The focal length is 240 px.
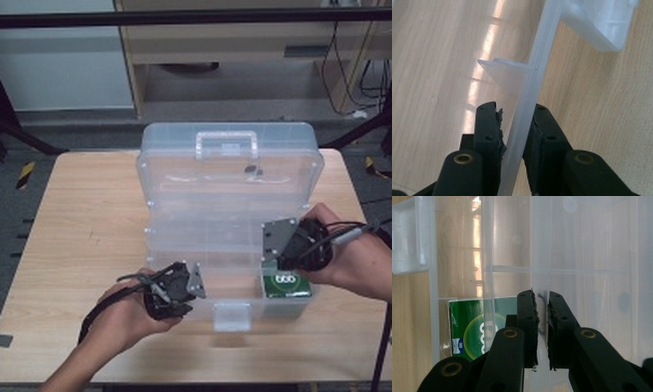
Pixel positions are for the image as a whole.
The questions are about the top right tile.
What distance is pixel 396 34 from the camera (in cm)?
18.0

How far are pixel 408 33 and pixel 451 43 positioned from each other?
0.123 ft

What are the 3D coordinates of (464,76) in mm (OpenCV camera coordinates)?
(-44, -17, 176)

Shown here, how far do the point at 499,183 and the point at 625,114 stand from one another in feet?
0.399

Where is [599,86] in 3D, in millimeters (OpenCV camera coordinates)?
(53, -7, 175)

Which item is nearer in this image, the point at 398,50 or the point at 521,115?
the point at 521,115

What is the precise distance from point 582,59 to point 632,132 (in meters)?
0.061

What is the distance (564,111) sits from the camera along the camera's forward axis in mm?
173

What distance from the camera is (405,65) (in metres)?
0.177

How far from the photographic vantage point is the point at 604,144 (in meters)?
0.170

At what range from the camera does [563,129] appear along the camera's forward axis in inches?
6.74

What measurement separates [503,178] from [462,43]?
0.415ft

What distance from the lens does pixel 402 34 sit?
0.180 meters

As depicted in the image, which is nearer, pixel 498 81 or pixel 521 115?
pixel 521 115

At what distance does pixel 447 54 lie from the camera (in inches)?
7.01

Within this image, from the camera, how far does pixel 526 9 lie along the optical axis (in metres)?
0.182

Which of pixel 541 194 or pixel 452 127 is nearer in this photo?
pixel 541 194
